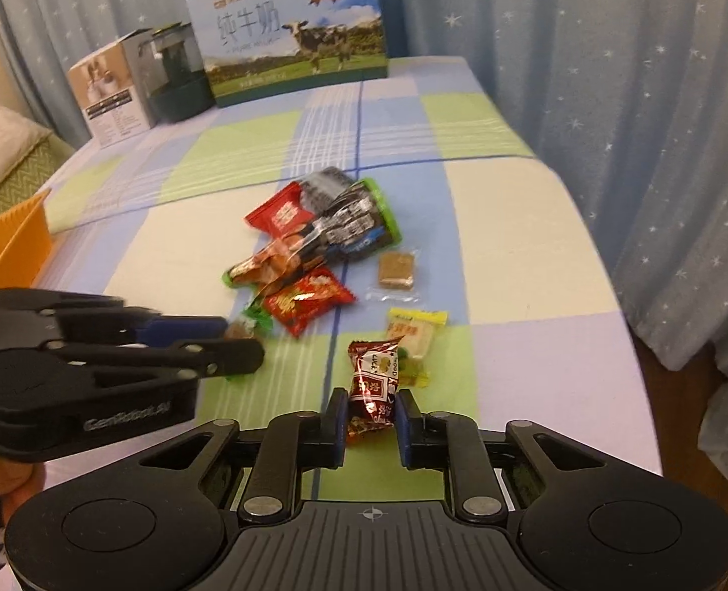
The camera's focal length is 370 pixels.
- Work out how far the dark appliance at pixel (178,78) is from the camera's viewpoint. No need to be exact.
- It's 19 inches away.
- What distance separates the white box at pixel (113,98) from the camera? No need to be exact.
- Somewhere near 19 inches.
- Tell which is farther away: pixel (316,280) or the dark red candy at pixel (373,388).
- That would be pixel (316,280).
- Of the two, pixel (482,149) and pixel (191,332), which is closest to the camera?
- Closer: pixel (191,332)
